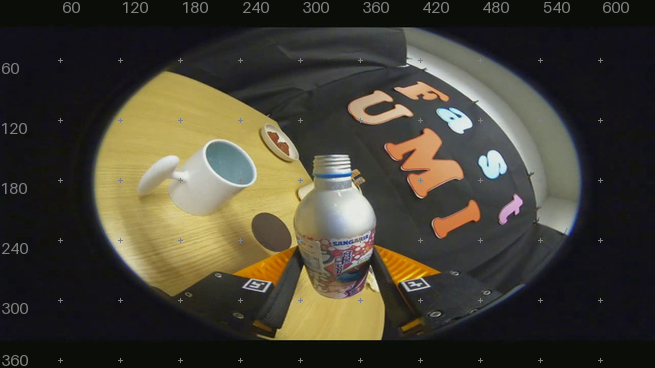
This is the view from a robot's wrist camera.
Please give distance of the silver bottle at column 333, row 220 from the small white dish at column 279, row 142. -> around 51.9 cm
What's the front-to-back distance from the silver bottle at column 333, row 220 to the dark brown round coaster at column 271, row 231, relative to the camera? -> around 17.8 cm
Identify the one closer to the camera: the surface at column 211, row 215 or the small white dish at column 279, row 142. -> the surface at column 211, row 215
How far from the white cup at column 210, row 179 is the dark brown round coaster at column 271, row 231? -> around 19.1 cm
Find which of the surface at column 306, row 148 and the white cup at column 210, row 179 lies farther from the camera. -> the surface at column 306, row 148
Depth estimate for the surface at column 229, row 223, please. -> around 20.0 cm
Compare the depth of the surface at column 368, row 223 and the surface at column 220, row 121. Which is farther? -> the surface at column 220, row 121
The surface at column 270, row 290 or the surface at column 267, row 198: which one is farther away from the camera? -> the surface at column 267, row 198
